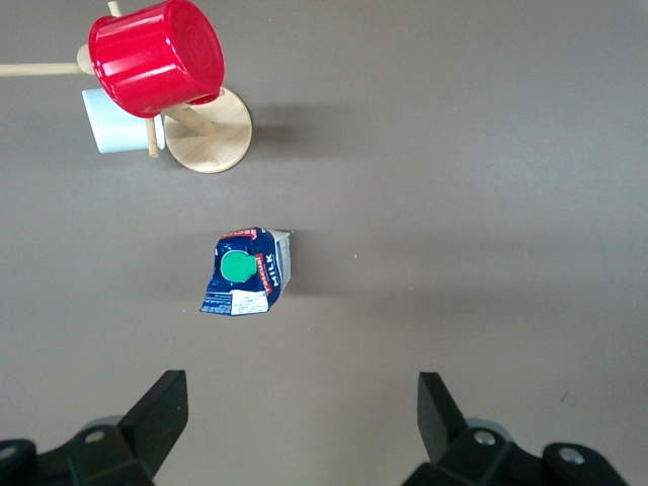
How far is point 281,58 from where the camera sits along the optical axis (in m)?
0.556

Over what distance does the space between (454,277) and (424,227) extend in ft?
0.296

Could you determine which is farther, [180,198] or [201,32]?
[180,198]

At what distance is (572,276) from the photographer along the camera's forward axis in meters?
0.597

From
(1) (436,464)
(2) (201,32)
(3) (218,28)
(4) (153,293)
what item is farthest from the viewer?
(4) (153,293)

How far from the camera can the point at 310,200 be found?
0.581 m

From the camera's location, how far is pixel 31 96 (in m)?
0.559

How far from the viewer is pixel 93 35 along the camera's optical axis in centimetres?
27.2

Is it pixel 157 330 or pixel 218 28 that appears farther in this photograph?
pixel 157 330

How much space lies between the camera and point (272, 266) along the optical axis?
1.474ft

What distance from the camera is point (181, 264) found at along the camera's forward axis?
0.592m

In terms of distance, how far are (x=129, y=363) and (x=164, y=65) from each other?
50.2 cm

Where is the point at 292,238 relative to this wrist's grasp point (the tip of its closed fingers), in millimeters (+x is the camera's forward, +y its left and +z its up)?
(424, 42, 76)

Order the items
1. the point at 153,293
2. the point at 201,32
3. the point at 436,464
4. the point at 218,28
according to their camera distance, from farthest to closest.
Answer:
the point at 153,293 > the point at 218,28 > the point at 201,32 > the point at 436,464

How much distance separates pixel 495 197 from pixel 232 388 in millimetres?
499

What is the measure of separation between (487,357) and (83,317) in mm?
631

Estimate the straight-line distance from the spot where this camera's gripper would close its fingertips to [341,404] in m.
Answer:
0.495

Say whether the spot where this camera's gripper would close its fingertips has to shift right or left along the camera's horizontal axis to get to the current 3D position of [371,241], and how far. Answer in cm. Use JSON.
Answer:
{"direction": "right", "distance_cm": 7.6}

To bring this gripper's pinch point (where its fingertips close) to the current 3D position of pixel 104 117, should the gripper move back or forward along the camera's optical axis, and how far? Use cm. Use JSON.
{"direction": "forward", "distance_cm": 23.2}

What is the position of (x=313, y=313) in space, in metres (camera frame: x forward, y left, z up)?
(0.602, 0.021, -0.101)

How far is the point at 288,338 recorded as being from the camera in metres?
0.607

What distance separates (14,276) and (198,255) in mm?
284

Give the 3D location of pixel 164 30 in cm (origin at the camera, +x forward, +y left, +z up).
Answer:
(26.0, 10.9, 14.5)

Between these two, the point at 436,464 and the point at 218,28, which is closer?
the point at 436,464

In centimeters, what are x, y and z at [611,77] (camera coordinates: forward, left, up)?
(56.1, -40.9, 24.5)

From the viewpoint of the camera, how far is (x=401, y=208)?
583 mm

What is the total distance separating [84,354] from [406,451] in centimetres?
53.4
